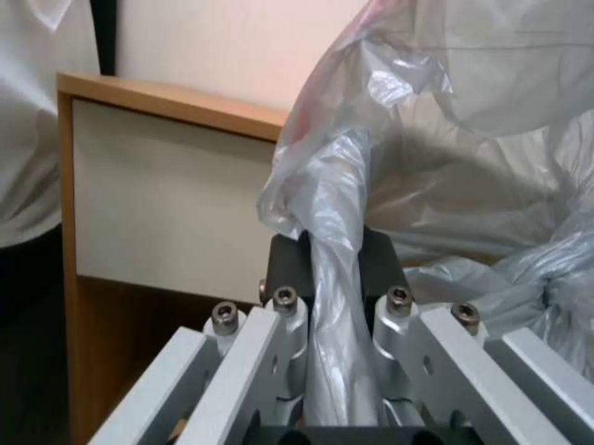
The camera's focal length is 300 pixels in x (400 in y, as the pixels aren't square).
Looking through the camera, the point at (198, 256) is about 33 centimetres away.
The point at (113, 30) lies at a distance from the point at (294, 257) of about 61 centimetres.
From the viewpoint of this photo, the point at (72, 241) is 32 centimetres away.
